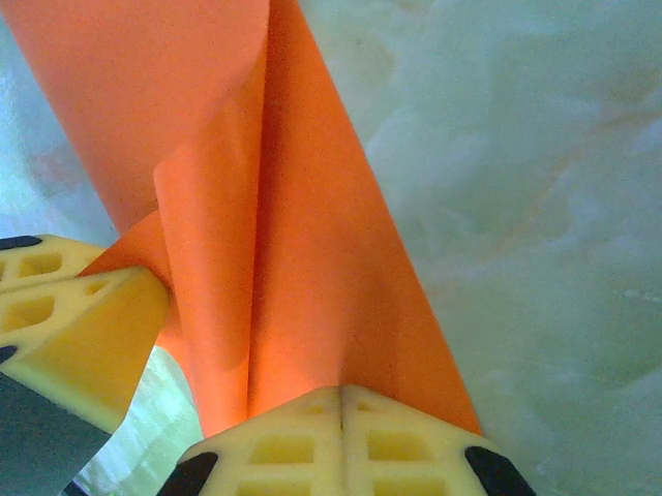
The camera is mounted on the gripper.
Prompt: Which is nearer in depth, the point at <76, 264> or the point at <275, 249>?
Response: The point at <275, 249>

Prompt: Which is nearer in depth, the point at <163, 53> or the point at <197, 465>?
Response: The point at <197, 465>

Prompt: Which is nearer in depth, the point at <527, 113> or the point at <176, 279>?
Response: The point at <527, 113>

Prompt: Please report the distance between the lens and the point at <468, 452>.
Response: Approximately 2.5 in

